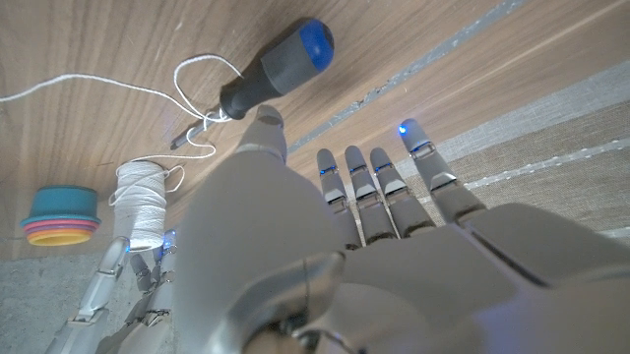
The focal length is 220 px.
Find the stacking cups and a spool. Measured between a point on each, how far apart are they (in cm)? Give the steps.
Stacking cups: at (60, 213), depth: about 28.7 cm
Spool: at (141, 201), depth: about 27.3 cm
Difference in the image plane: about 11.8 cm
Depth difference = 28.7 - 27.3 = 1.4 cm
Distance = sqrt(difference in the image plane^2 + depth difference^2) = sqrt(11.8^2 + 1.4^2) = 11.9 cm
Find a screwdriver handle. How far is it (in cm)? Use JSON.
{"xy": [281, 68], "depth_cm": 16.5}
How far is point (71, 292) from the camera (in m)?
0.640
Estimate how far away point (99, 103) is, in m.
0.196
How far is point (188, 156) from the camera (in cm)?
30.0
